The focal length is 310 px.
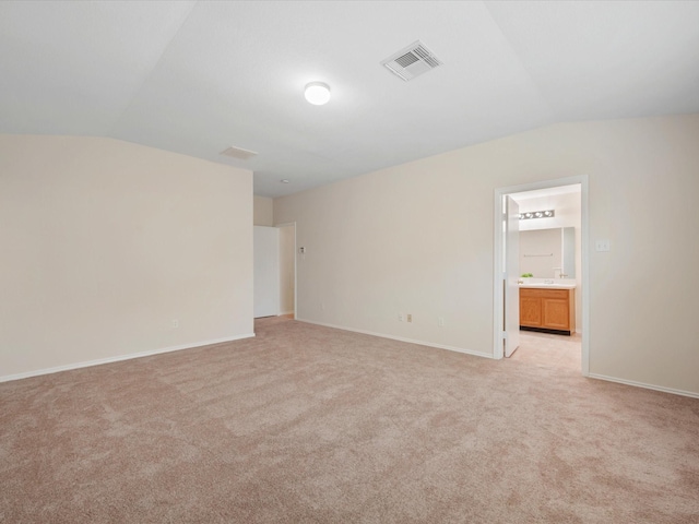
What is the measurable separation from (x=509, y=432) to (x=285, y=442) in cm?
153

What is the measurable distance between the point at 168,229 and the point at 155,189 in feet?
1.79

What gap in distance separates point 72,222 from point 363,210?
3844 millimetres

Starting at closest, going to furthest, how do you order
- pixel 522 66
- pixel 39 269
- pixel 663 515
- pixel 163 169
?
pixel 663 515 → pixel 522 66 → pixel 39 269 → pixel 163 169

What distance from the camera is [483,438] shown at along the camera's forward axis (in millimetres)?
2096

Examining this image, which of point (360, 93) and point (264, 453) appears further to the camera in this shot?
point (360, 93)

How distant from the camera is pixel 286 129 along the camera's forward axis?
345cm

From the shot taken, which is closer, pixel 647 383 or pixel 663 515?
pixel 663 515

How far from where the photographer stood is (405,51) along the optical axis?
2.15 meters

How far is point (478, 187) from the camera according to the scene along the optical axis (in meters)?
3.97

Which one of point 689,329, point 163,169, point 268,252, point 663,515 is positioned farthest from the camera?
point 268,252

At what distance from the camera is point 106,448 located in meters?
1.99

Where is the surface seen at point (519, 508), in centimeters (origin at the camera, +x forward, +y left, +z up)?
(150, -81, -118)

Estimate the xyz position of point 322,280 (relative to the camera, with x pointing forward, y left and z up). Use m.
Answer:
(6.04, 0.52, -0.35)

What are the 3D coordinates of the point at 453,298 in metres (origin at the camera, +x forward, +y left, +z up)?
(4.20, -1.40, -0.49)

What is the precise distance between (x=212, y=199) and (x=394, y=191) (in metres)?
2.77

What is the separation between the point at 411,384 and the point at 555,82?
2.87m

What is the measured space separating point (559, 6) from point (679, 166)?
215 centimetres

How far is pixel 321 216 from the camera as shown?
6.05 m

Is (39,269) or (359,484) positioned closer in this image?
(359,484)

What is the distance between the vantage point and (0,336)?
3182 millimetres

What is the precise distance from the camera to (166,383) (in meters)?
3.06

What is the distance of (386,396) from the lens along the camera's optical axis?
9.00 feet
